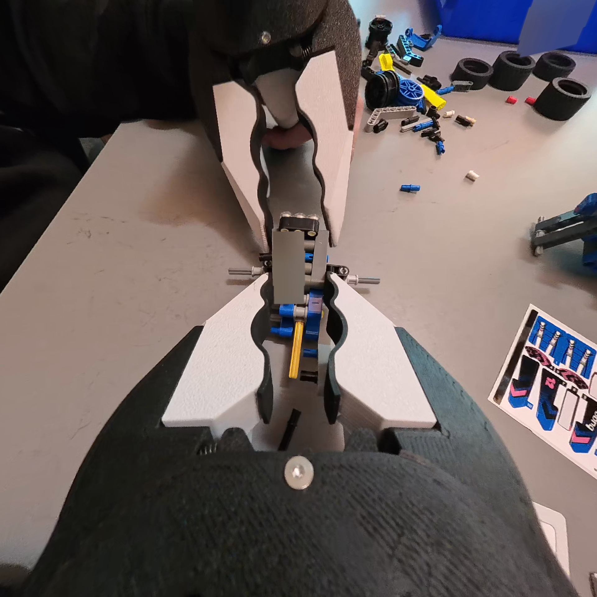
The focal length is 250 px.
What's the length of the vector from the point at (470,170) to the point at (433,109)?
1) 0.087 meters
2) 0.056 meters
Answer:
1) 0.087 meters
Let me know the depth of the point at (498,140).
1) 0.524 meters
2) 0.266 meters
Answer:
2) 0.266 meters
What distance separates the point at (323,412) from the camera?
1) 0.560 meters
2) 0.148 meters
3) 0.288 meters
Answer:
2) 0.148 meters
Is the point at (310,131) or is the point at (433,109) the farther one from the camera?
1) the point at (433,109)
2) the point at (310,131)
Answer:
1) the point at (433,109)
